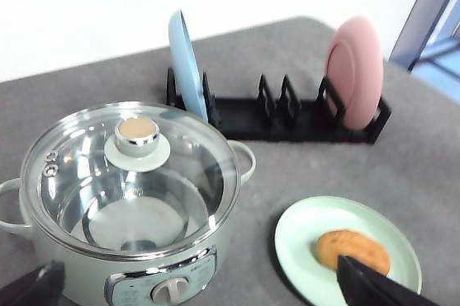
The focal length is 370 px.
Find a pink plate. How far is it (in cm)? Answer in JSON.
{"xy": [354, 63], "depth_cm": 62.6}
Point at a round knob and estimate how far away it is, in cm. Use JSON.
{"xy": [167, 294], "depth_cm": 37.9}
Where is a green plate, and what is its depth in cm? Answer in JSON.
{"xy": [314, 216], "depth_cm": 58.3}
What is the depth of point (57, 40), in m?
0.77
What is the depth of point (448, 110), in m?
0.87
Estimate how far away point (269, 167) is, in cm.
66.5
